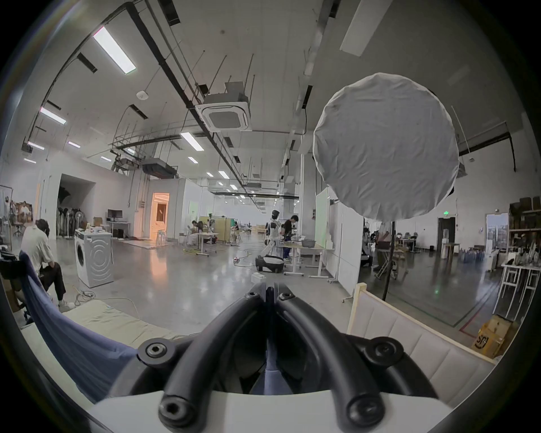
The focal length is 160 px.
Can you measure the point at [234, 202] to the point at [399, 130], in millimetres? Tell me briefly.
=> The distance from the point at [234, 202] to the point at [399, 130] is 4908 mm.
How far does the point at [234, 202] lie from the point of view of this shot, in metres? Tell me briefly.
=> Measured from the camera, the point at [234, 202] is 5.085 m away.
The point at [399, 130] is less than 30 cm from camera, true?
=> No
